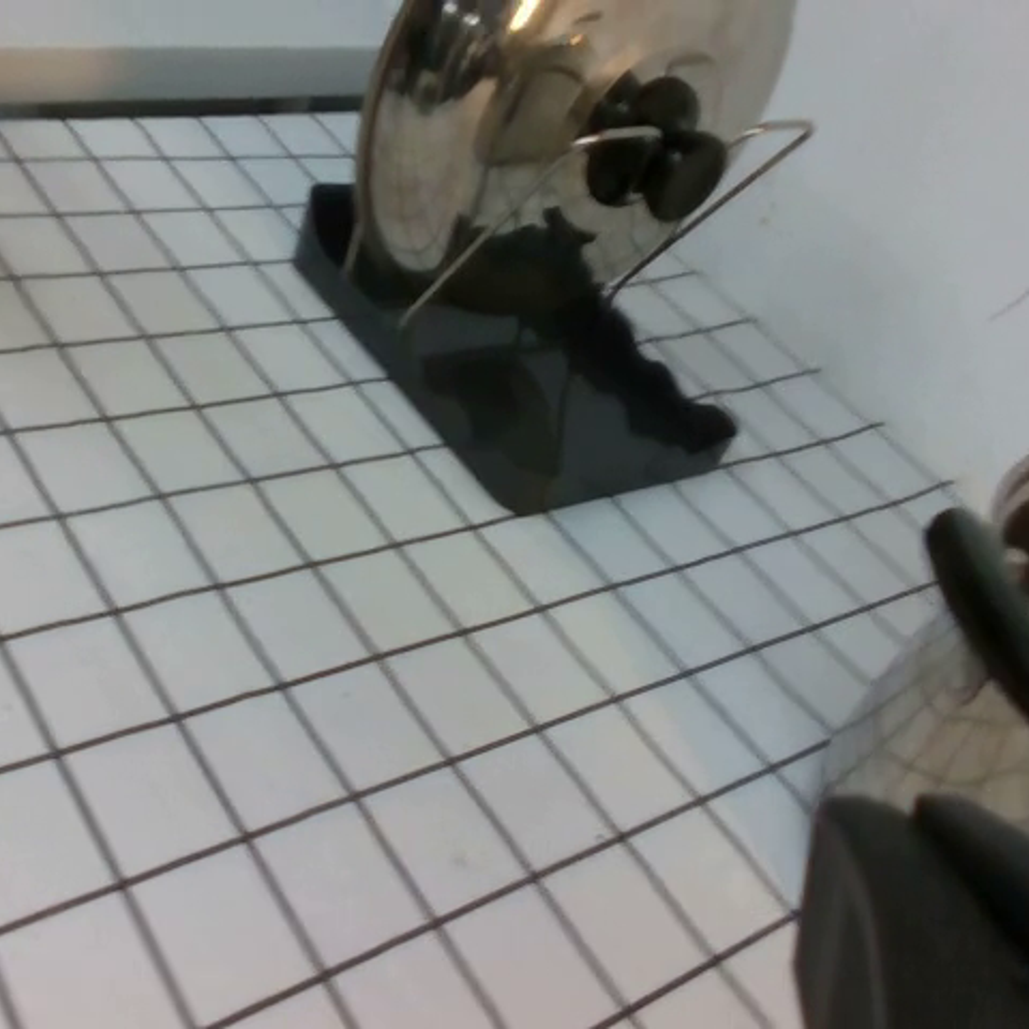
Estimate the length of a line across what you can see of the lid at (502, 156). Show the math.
Actual size ≈ 14.4 cm
Edges: (359, 156), (725, 156)
Apparent size = 725 − 359 = 366 px
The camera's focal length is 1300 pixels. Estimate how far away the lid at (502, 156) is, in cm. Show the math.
Distance = focal length × actual size ÷ apparent size = 1300 × 14.4 ÷ 366 = 51.1 cm
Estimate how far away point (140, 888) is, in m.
0.36
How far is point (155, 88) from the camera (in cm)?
79.8
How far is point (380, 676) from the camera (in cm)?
45.6
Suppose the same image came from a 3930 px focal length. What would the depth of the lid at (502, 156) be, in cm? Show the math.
Distance = focal length × actual size ÷ apparent size = 3930 × 14.4 ÷ 366 = 154.6 cm
